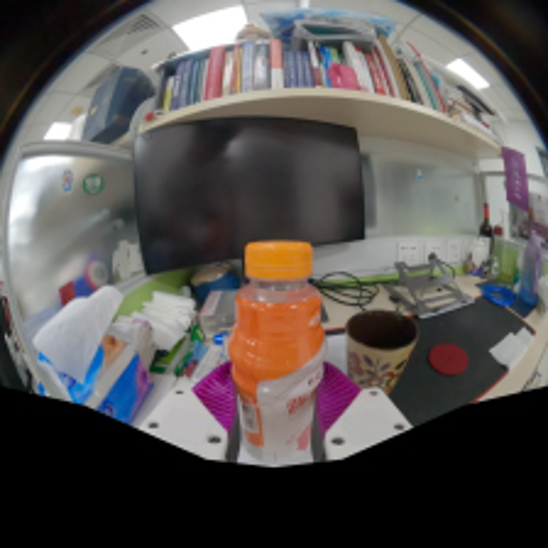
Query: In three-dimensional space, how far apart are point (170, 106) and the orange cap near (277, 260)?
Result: about 50.6 cm
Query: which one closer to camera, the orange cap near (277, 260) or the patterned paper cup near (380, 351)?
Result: the orange cap
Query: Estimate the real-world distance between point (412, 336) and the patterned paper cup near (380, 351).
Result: about 6.3 cm
